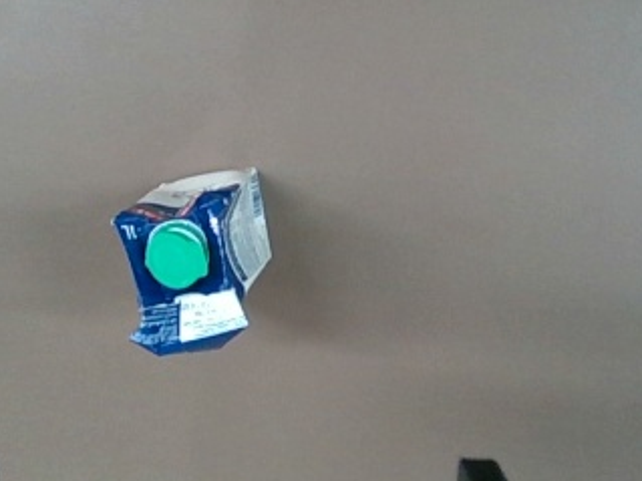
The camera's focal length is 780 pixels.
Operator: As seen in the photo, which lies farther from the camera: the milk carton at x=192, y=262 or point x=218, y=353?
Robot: point x=218, y=353
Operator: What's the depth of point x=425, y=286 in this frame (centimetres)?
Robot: roughly 59.9 centimetres
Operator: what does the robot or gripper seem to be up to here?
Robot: it's probably lining up over the item on the plain surface to pick it up, though nothing is being held yet.
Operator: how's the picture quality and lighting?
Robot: it's a bit soft and grainy with dim, diffuse light and faint shadows.
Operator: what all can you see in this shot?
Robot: a crumpled blue and white carton with a green cap, a plain brownish-grey surface, and a small black bit at the bottom edge
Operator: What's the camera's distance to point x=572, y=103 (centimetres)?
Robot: roughly 57.7 centimetres
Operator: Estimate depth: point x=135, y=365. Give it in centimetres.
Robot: roughly 60.8 centimetres
